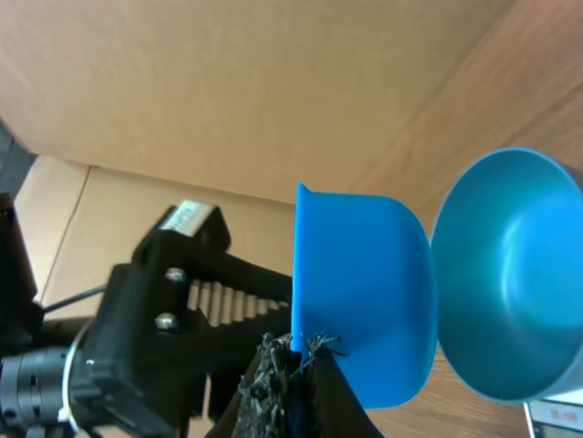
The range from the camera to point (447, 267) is 34.0 centimeters.
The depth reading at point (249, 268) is 17.6 centimeters.
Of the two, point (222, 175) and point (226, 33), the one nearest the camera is point (226, 33).
